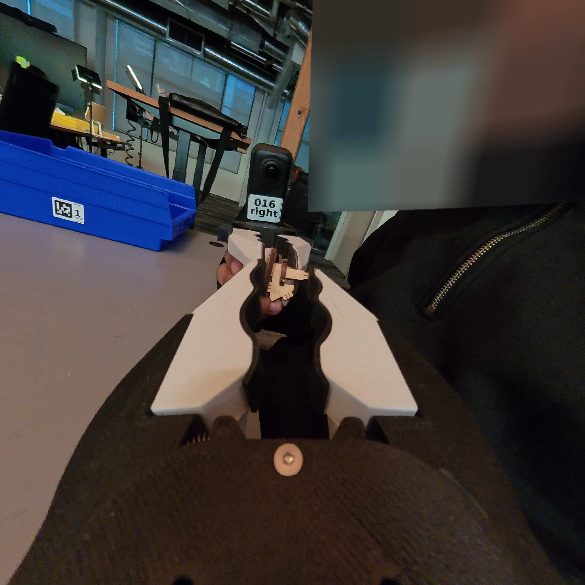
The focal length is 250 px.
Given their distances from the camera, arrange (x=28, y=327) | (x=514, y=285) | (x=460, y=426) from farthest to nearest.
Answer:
(x=28, y=327) → (x=514, y=285) → (x=460, y=426)

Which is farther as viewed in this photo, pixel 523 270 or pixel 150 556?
pixel 523 270

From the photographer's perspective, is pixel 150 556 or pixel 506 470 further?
pixel 506 470

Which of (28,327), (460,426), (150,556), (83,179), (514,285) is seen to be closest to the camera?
(150,556)

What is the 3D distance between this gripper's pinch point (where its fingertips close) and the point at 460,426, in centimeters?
11.2

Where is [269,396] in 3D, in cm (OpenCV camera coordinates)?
(-2.0, 9.2, 21.7)

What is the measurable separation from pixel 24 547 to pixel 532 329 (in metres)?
0.27

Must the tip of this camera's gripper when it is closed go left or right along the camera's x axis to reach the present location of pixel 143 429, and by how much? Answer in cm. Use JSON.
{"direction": "left", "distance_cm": 3.6}

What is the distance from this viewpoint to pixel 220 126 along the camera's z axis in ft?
4.69

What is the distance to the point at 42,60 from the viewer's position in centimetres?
368.8

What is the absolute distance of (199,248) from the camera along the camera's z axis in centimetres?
51.3

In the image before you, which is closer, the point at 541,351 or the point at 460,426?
the point at 460,426

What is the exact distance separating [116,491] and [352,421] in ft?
0.17

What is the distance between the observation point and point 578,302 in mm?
135

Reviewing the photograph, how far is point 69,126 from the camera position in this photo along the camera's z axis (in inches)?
112.57

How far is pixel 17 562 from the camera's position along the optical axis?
0.10 meters

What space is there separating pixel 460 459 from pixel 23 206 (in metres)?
0.56

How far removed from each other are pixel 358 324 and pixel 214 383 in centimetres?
5.3

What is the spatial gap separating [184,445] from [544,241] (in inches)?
9.05

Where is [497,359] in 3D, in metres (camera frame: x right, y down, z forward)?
(0.128, 0.042, 0.153)

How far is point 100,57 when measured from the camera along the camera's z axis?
4692mm

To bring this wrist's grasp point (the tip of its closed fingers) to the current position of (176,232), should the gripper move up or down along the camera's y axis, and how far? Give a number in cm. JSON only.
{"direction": "up", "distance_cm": 9.4}

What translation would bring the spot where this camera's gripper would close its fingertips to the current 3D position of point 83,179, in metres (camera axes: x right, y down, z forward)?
(-0.302, -0.149, 0.201)

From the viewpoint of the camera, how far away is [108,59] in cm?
478.8

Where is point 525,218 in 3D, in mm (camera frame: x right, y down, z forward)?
(170, -55, 180)

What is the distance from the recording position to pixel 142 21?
14.235 ft

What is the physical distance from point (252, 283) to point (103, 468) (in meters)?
0.08
